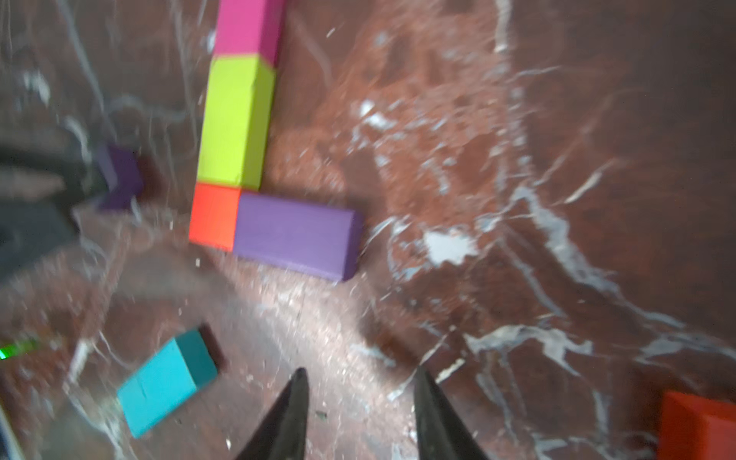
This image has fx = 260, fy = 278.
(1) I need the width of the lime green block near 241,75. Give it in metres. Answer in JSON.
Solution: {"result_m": 0.033}
